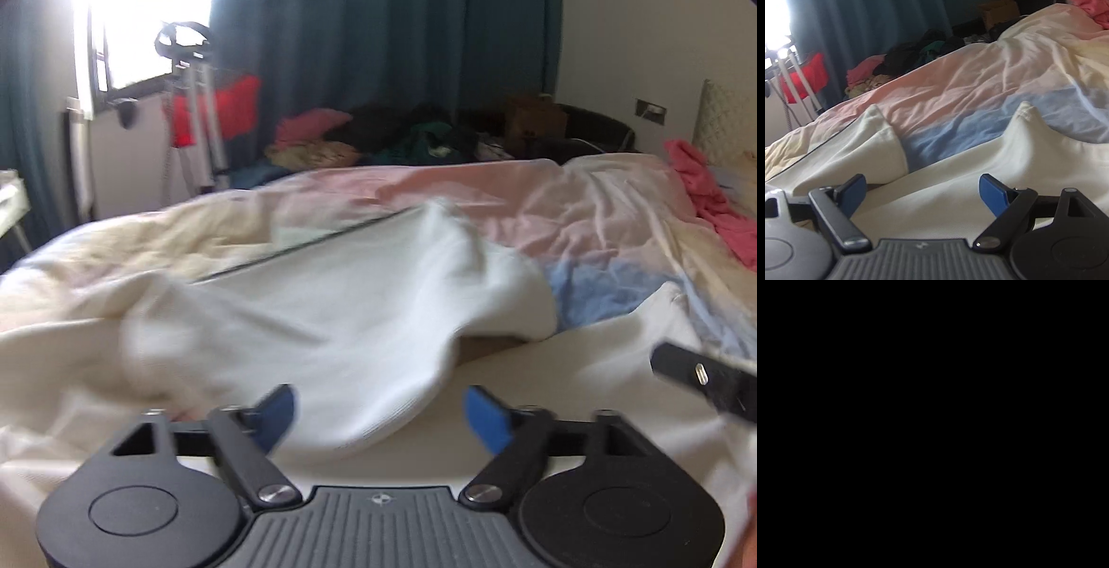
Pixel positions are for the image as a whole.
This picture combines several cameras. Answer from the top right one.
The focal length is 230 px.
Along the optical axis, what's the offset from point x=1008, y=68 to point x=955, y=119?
Approximately -0.096m.

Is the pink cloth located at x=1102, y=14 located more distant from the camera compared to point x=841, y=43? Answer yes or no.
No.

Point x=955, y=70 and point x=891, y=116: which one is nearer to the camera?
Point x=891, y=116.

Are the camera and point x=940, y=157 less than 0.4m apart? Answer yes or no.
Yes.

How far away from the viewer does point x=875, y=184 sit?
Approximately 0.299m.

